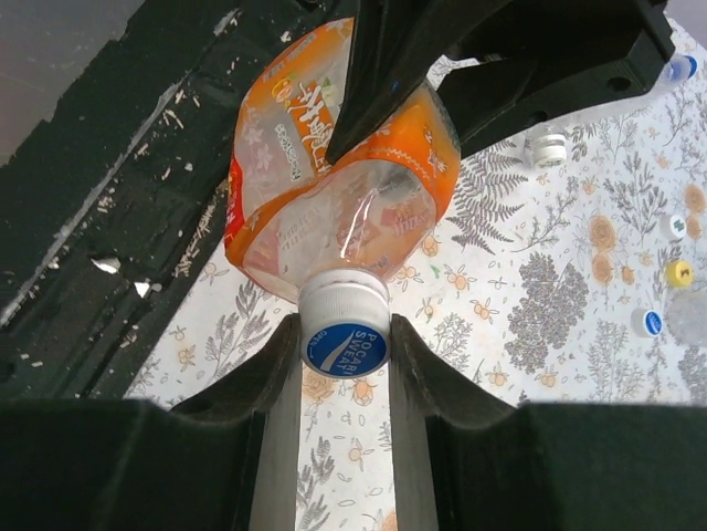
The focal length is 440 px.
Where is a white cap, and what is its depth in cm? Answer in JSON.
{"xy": [345, 309], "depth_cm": 13.0}
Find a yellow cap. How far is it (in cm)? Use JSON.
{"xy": [678, 271], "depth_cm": 49.3}
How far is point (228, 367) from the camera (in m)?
0.31
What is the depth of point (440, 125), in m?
0.17
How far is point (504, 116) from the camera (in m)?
0.18
